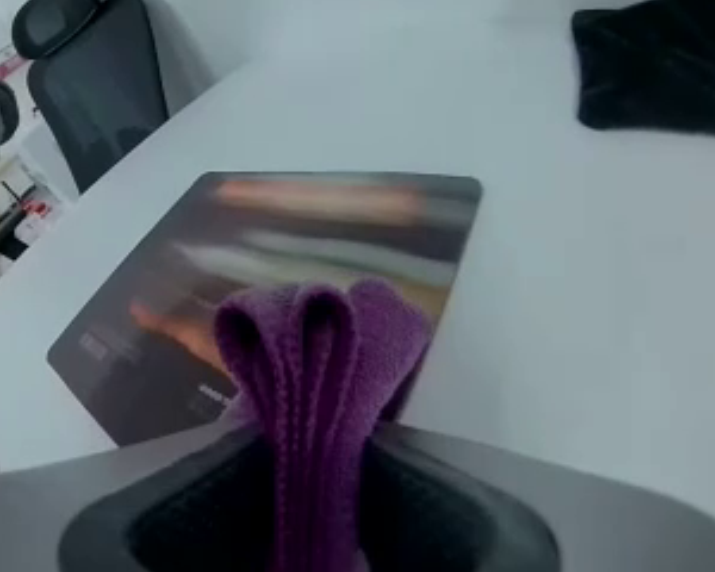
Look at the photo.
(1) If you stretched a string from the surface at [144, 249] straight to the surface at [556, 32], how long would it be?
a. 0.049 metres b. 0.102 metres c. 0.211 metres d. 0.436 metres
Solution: d
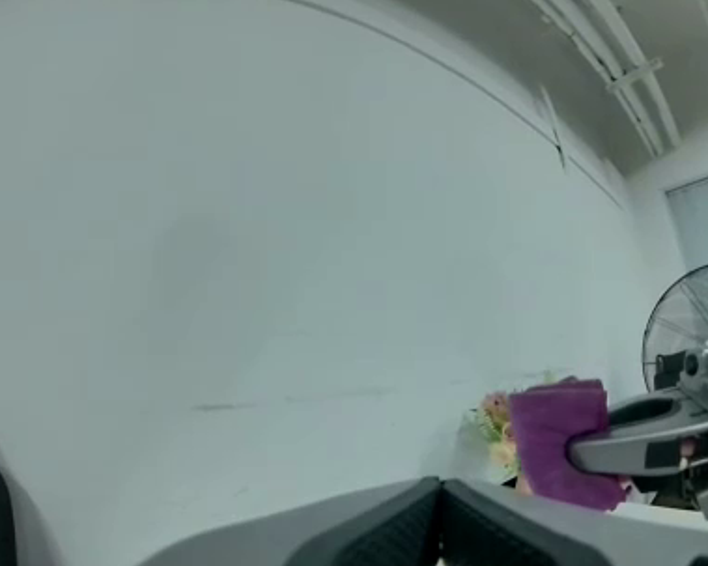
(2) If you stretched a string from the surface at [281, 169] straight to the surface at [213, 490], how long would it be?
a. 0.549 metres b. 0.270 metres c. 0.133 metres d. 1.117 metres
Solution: a
